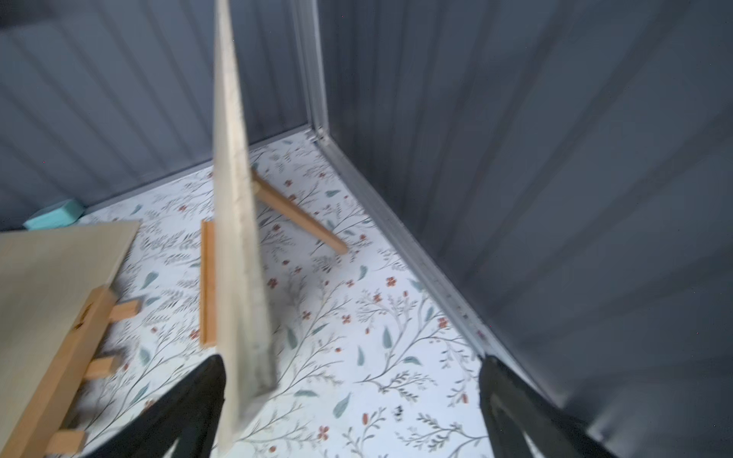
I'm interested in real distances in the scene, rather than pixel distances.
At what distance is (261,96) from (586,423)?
0.743m

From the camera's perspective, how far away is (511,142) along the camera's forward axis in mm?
253

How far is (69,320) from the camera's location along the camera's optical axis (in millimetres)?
349

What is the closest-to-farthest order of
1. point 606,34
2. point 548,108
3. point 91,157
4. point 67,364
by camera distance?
point 606,34 < point 548,108 < point 67,364 < point 91,157

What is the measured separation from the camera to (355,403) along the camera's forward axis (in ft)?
1.113

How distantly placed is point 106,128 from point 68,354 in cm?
35.8

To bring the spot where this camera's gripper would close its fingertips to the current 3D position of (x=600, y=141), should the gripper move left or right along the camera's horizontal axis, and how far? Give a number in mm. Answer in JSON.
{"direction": "right", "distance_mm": 183}

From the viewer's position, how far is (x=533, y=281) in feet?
0.984

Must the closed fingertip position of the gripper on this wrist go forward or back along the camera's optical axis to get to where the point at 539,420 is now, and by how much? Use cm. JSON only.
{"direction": "back", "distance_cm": 3.0}

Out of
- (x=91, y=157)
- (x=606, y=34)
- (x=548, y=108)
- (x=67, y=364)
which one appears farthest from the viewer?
(x=91, y=157)

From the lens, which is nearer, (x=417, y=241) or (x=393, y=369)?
(x=393, y=369)

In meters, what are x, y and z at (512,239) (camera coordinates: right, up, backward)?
(0.184, -0.016, -0.298)

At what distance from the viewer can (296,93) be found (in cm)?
61.2

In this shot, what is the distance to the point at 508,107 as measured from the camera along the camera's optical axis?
0.241 meters

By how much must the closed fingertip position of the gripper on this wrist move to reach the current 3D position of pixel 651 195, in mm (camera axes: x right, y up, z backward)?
(207, 70, -84)

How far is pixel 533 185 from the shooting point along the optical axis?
250mm

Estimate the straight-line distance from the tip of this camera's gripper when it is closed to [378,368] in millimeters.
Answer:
301

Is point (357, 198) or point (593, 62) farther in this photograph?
point (357, 198)

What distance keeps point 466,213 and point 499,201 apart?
57 millimetres

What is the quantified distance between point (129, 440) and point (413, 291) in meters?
0.394

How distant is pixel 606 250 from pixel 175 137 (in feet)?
2.274

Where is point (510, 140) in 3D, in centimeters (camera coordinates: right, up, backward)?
(15.3, 7.7, -25.2)

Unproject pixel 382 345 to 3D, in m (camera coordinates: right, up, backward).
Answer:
(0.040, -0.165, -0.378)

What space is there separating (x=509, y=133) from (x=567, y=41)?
76mm

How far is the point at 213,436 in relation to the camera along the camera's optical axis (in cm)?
8.6

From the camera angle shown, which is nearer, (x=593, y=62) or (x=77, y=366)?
(x=593, y=62)

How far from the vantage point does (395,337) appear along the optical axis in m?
0.383
